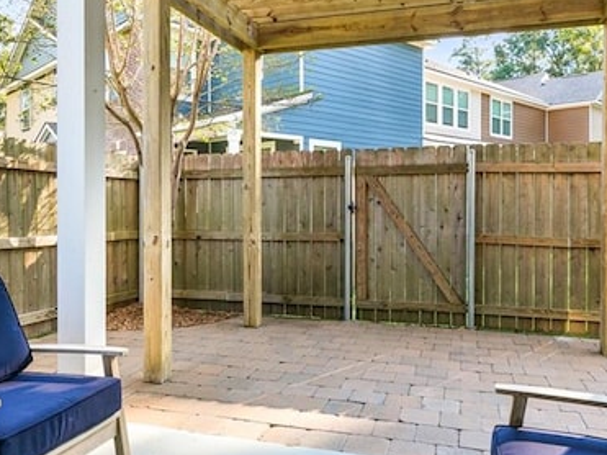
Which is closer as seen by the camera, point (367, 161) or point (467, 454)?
point (467, 454)

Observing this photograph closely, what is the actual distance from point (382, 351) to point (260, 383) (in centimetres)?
128

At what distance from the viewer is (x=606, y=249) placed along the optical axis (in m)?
4.39

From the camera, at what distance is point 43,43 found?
7.16 meters

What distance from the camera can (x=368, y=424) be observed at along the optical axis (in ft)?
9.98

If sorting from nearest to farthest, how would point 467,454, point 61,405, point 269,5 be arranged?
point 61,405 → point 467,454 → point 269,5

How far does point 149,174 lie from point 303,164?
2548mm

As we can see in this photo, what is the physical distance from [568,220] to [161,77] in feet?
13.3

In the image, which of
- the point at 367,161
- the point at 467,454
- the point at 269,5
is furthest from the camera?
the point at 367,161

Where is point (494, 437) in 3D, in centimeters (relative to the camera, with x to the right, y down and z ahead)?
(67, 73, 187)

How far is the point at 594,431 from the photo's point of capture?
9.72ft

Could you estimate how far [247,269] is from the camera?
17.9 feet

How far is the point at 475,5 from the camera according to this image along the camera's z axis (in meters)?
4.58

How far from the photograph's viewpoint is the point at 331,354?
447cm

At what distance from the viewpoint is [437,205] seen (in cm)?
549

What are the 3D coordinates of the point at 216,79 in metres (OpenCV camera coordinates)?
(-1.52, -2.62, 9.02)

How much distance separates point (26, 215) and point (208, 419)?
284 cm

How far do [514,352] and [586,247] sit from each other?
1413 mm

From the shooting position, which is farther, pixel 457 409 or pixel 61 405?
pixel 457 409

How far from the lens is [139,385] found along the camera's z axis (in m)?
3.72

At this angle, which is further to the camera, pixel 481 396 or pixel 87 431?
pixel 481 396

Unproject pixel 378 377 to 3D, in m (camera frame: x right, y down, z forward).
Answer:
(0.55, 1.08, 3.87)

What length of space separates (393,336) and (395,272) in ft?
2.75
